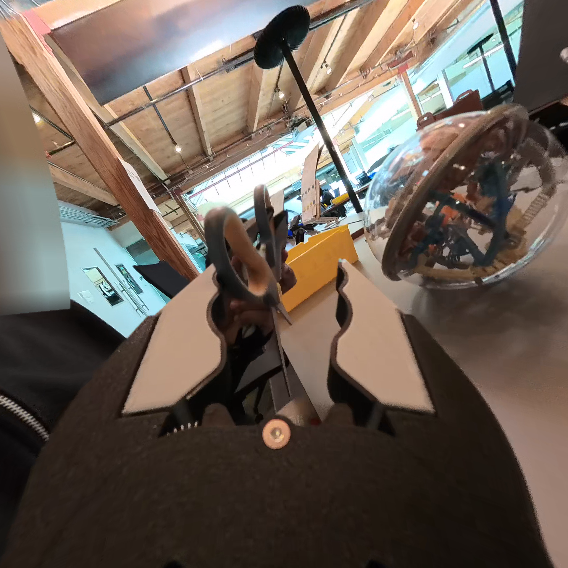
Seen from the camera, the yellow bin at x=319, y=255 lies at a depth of 590 millimetres.
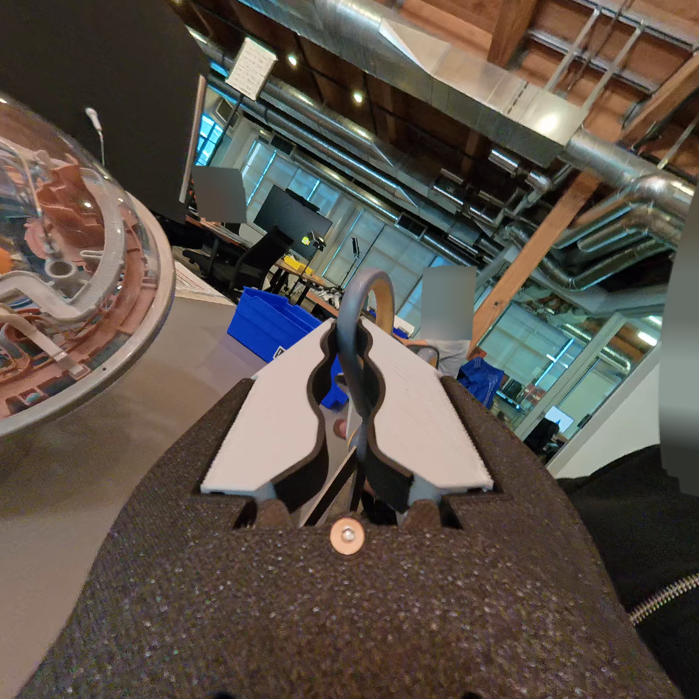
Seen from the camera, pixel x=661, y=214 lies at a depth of 2014 millimetres.
